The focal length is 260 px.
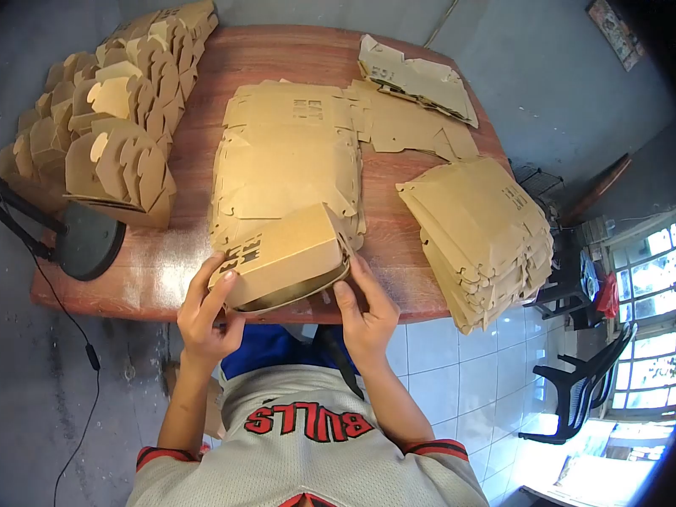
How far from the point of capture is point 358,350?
0.287 meters

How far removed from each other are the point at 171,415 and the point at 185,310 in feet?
0.592

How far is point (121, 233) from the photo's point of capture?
301mm

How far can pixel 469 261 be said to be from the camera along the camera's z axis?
1.069ft

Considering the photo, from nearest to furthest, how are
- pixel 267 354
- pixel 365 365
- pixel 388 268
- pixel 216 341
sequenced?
pixel 216 341 → pixel 365 365 → pixel 388 268 → pixel 267 354

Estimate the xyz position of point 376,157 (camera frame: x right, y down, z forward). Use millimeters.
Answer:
(70, -169, 434)

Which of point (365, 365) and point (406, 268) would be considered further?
point (406, 268)

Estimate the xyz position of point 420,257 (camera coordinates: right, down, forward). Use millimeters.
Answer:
(134, 5, 404)

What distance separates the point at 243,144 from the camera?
0.350m

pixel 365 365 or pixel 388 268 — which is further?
pixel 388 268

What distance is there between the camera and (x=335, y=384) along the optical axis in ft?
1.440

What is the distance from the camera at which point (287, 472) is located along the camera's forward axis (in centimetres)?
16.9

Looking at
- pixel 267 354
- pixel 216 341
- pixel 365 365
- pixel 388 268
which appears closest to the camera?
pixel 216 341

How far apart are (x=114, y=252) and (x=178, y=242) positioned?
0.377 feet

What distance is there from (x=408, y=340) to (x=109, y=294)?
3.628 ft

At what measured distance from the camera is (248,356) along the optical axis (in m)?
0.485

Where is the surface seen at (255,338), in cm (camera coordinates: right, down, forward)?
(-17.5, 18.3, 51.7)

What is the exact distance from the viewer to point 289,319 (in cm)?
34.7

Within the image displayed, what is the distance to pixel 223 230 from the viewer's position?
1.077 feet

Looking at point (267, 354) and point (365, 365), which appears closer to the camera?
point (365, 365)

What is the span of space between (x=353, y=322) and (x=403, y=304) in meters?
0.134

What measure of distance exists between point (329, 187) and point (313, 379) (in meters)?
0.336

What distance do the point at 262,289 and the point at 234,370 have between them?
0.318 m
